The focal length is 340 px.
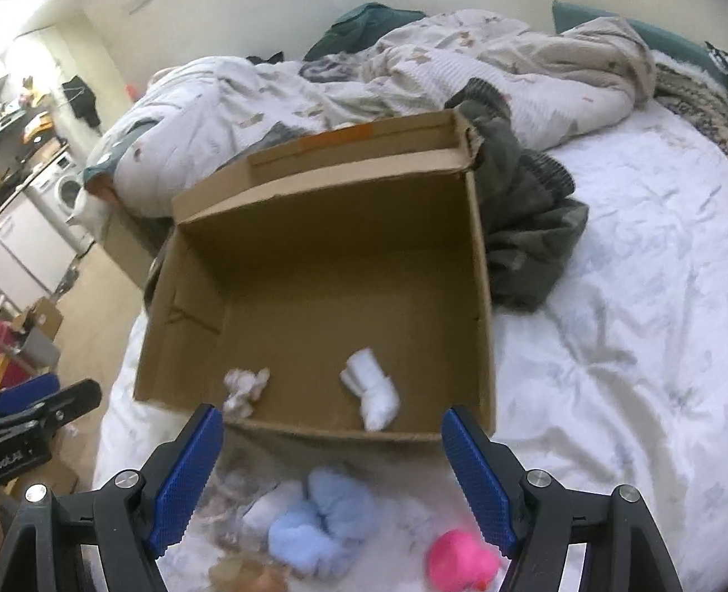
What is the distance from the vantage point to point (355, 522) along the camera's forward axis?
0.650 feet

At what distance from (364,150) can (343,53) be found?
0.908 m

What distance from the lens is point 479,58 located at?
2.276 ft

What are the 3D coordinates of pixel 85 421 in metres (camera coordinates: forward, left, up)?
(0.970, 1.110, -0.486)

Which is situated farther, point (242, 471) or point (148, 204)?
point (148, 204)

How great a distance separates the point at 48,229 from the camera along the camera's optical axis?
1828 mm

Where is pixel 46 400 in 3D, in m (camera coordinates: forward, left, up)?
(0.118, 0.169, -0.053)

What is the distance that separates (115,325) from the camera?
133.7 centimetres

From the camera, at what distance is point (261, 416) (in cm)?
30.4

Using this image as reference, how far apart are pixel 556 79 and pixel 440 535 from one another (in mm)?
827

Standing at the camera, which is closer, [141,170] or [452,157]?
[452,157]

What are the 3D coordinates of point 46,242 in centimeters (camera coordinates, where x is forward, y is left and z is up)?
(179.2, 244.6, 48.4)

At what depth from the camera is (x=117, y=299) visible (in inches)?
58.52

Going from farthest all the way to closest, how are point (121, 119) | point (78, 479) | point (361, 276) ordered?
point (78, 479), point (121, 119), point (361, 276)

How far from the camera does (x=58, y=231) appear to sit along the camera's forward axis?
1929mm

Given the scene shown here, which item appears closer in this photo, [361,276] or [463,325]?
[463,325]

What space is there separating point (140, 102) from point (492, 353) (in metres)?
1.271

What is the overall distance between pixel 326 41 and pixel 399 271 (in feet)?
4.330

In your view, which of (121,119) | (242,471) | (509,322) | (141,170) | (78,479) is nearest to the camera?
(242,471)

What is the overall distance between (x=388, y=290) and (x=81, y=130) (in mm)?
3503

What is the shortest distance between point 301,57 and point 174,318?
5.096ft

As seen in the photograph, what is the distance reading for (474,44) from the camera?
0.712 meters

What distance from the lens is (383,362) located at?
0.982ft
